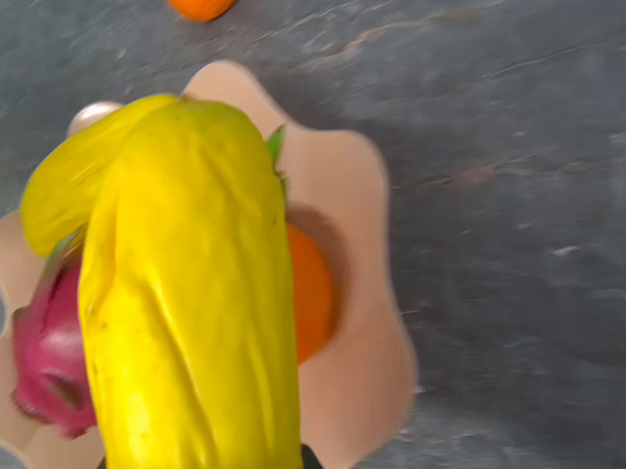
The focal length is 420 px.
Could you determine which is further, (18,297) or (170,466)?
(18,297)

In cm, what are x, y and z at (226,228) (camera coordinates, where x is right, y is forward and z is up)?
(-1.6, 7.2, 0.1)

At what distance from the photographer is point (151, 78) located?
329 mm

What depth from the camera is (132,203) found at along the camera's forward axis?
6.8cm

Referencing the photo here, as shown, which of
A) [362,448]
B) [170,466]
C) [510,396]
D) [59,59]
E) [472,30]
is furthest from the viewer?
[59,59]

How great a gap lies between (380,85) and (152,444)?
0.262 m

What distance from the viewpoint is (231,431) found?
67mm

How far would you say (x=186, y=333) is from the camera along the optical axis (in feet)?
0.215

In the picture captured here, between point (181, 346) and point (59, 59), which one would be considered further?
point (59, 59)

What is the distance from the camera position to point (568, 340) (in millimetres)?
229

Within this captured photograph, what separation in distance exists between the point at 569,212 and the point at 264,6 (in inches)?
9.31

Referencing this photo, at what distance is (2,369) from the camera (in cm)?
21.9

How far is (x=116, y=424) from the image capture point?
6.3 cm

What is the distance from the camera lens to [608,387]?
0.222 meters

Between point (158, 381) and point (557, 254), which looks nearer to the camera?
point (158, 381)

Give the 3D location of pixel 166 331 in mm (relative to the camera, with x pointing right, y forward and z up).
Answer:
(-24, 65, -15)

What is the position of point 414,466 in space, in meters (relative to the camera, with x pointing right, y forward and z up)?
(0.046, 0.223, -0.107)

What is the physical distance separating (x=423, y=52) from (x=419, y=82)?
0.064 ft

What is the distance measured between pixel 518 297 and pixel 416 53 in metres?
0.148

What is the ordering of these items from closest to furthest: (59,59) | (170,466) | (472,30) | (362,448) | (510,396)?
(170,466) < (362,448) < (510,396) < (472,30) < (59,59)

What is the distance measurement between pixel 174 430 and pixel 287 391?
2.1 centimetres

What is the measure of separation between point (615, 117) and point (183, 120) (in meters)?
0.248

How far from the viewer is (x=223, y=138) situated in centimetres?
7.9
